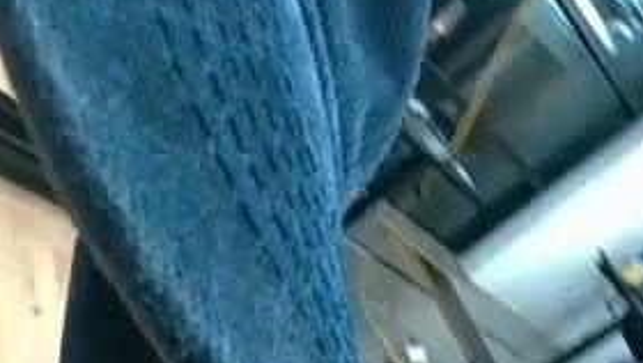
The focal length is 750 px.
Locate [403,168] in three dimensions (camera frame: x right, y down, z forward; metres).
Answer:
(0.366, -0.050, 3.477)

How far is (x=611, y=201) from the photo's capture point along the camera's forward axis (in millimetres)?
4269

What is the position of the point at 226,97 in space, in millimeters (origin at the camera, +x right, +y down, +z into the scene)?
(-10, -8, 78)

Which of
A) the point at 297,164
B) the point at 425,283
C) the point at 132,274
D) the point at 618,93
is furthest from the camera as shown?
the point at 425,283

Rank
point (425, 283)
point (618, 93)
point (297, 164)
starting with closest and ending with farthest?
point (297, 164) → point (618, 93) → point (425, 283)

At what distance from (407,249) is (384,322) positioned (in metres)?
1.006

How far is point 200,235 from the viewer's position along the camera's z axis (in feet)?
0.227

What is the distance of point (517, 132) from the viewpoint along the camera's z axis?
413.6 centimetres

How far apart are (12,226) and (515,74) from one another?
3.716 metres

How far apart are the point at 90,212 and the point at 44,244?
1.557 feet

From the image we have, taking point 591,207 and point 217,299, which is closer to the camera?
point 217,299

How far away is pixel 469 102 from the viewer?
11.829ft

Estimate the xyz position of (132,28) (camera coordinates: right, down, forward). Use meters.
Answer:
(-0.018, -0.014, 0.071)

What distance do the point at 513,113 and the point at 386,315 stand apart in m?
1.256

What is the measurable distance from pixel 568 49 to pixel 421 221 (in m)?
1.264

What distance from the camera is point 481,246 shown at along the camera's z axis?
4499 mm

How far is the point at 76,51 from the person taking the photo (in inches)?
2.53

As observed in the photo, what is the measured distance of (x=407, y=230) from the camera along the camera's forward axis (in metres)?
4.601

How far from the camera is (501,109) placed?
4.046 m

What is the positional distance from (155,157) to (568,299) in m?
4.652

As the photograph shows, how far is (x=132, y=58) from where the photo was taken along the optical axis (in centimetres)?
7.0

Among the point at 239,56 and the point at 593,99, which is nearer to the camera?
the point at 239,56

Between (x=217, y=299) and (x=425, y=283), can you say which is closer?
(x=217, y=299)
